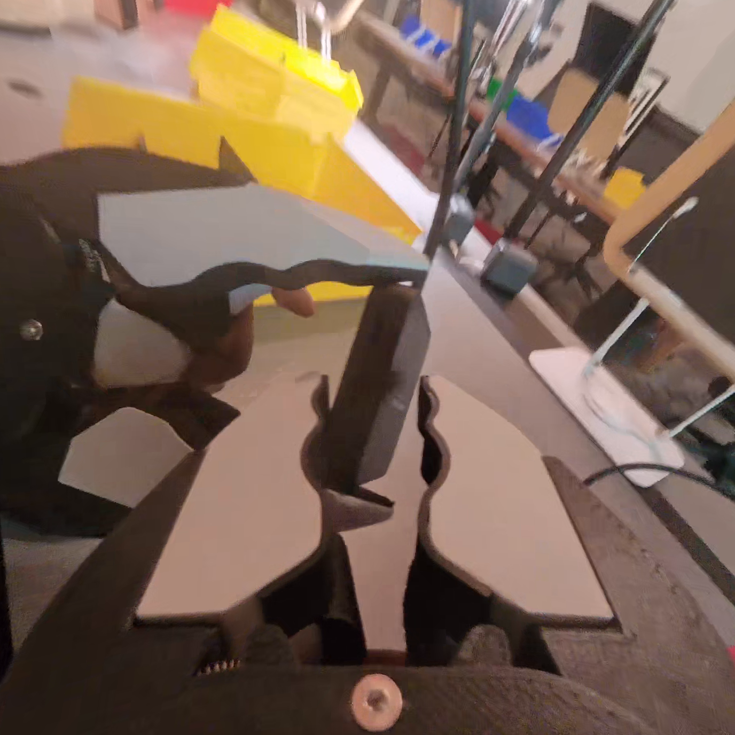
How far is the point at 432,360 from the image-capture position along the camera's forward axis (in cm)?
51.3

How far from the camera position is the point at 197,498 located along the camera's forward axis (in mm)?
80

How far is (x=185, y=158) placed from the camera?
1.641 ft

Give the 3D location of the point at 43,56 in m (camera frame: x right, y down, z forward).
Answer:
(-0.455, -0.428, 0.664)

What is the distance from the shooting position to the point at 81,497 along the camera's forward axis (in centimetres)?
11.7

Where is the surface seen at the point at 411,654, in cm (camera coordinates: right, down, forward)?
(2.9, 18.9, 26.2)

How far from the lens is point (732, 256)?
0.471 meters

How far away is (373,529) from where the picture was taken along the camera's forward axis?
319 millimetres

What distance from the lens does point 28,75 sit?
0.607 meters

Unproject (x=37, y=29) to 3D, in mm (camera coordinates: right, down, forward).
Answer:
(-501, -505, 723)

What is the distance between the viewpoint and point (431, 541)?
0.071m

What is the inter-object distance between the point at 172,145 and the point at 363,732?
0.556 meters

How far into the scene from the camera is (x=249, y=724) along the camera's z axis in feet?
0.146
